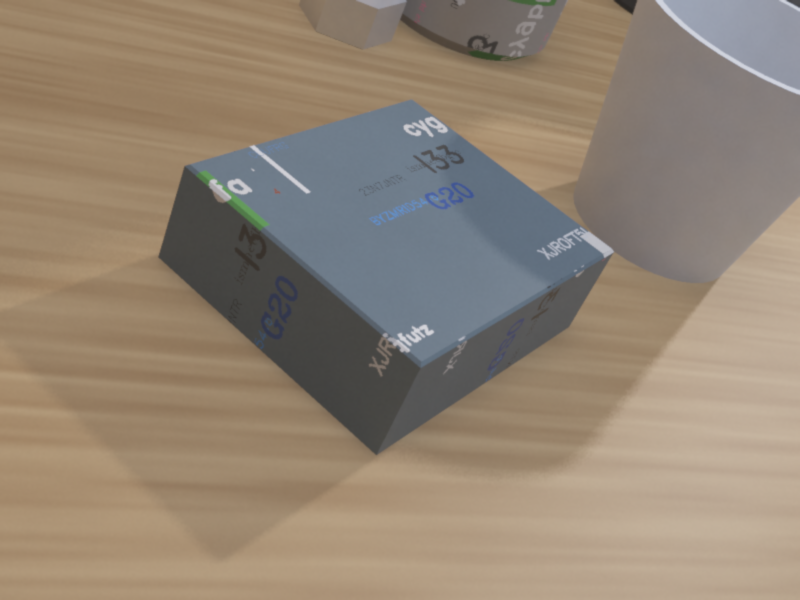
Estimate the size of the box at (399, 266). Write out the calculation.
True size ≈ 8.5 cm
Endpoints: (263, 143), (509, 366)
Size in pixels = √((509 - 263)² + (366 - 143)²) = 332 px
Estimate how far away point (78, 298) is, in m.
0.258
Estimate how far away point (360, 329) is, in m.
0.243
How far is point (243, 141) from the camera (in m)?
0.334
